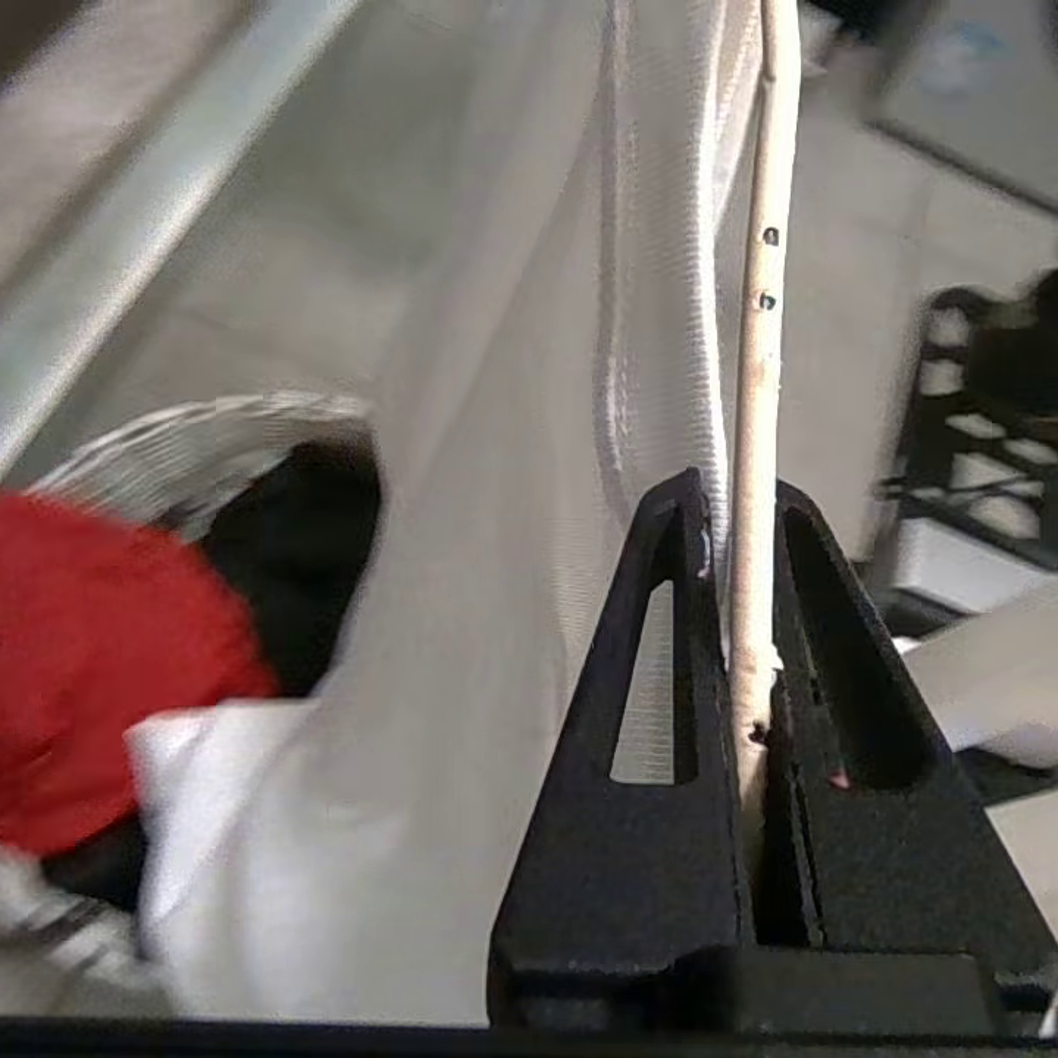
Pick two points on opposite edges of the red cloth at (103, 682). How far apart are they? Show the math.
Real size ~ 18.3 cm
Endpoints: (102, 828), (106, 518)
Apparent size = sqrt((106 - 102)**2 + (828 - 518)**2) = 310 px
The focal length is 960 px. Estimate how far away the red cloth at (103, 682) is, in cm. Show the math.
Depth = focal length * real size / apparent size = 960 * 18.3 / 310 = 56.7 cm
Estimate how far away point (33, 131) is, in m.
0.797
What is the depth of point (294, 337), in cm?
111.7
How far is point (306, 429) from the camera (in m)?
0.697
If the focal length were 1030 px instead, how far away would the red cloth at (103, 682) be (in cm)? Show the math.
Depth = focal length * real size / apparent size = 1030 * 18.3 / 310 = 60.8 cm
